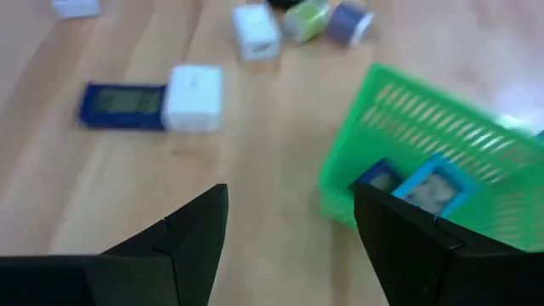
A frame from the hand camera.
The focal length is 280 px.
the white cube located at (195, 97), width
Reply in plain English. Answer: It measures about 1.6 inches.
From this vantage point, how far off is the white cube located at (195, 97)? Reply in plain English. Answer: Somewhere near 8.0 inches.
